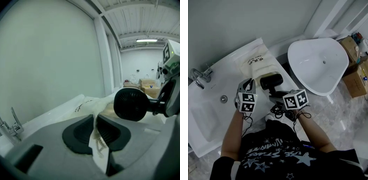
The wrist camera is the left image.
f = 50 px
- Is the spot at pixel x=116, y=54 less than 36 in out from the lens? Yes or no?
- No.
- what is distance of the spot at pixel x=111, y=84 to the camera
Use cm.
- 109.4 cm.
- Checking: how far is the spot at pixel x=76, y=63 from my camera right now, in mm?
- 558 mm.
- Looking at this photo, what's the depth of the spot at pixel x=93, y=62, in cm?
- 81.5 cm.
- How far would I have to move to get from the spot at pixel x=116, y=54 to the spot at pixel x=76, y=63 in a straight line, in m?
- 1.846 m.
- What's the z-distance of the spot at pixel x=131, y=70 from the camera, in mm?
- 2837 mm.
